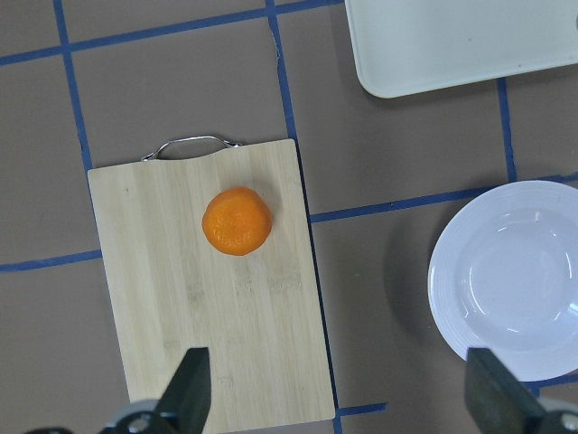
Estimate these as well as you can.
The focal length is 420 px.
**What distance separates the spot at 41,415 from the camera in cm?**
Approximately 52.5 cm

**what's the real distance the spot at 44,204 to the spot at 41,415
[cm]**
Approximately 26.7 cm

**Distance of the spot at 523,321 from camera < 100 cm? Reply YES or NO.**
YES

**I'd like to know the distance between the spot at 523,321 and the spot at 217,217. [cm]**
Approximately 37.3 cm

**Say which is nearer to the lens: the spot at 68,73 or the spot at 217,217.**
The spot at 217,217

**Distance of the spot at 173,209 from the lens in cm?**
Approximately 48.3 cm

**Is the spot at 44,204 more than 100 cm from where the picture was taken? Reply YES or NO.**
NO

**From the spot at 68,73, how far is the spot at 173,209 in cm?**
Approximately 20.1 cm

